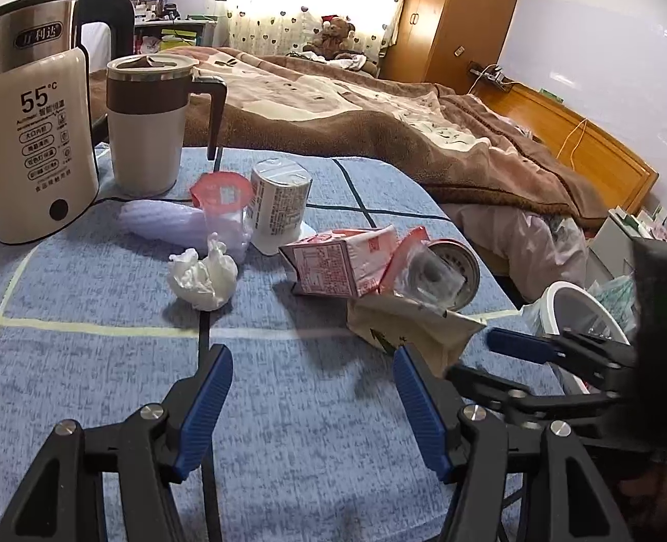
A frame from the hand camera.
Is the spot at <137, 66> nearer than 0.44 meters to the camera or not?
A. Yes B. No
A. Yes
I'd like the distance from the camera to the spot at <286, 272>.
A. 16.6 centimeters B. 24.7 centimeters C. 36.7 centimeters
B. 24.7 centimeters
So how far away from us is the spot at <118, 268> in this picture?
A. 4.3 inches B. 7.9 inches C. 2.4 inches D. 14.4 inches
B. 7.9 inches
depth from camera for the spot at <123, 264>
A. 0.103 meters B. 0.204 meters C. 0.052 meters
B. 0.204 meters
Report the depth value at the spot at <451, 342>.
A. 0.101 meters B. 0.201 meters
B. 0.201 meters
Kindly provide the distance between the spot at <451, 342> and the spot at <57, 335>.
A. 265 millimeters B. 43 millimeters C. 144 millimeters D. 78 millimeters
A. 265 millimeters
